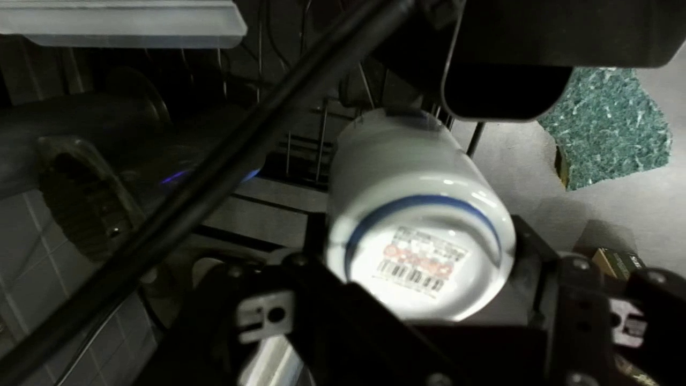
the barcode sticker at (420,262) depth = 14 cm
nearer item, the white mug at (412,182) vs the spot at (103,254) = the white mug at (412,182)
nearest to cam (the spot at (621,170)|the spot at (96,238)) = the spot at (96,238)
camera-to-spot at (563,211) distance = 36 cm
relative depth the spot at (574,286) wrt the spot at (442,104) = -4 cm
